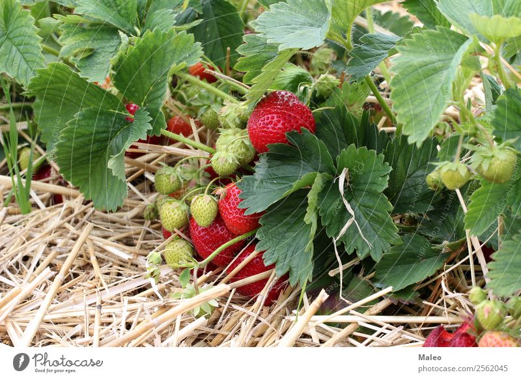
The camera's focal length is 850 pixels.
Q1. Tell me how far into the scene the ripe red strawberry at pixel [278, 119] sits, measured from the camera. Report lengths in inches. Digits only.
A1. 19.5

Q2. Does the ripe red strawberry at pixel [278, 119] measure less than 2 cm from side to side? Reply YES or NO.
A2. NO.

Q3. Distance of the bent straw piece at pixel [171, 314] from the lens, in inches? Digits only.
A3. 18.7

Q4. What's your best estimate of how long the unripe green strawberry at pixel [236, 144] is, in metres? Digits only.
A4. 0.025

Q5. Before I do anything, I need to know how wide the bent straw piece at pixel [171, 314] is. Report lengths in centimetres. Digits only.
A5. 0.5

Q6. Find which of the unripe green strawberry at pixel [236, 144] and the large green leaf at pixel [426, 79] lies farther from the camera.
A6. unripe green strawberry

